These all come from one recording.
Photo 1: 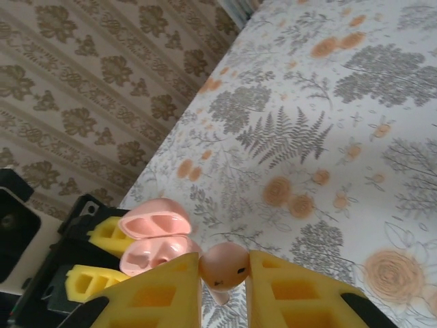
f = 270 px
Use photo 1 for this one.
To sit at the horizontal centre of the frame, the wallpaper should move right.
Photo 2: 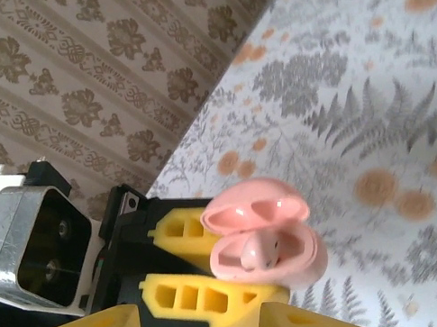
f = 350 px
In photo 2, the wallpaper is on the left.
